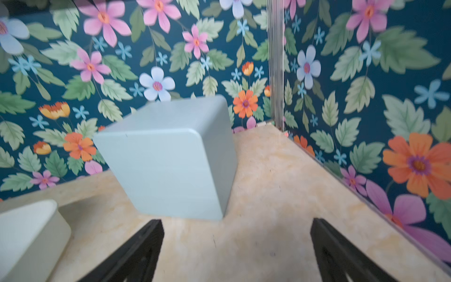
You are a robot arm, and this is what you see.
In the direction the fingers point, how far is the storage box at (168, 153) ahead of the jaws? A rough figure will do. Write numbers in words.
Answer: one hundred seventeen millimetres
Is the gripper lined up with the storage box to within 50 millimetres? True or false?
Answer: false
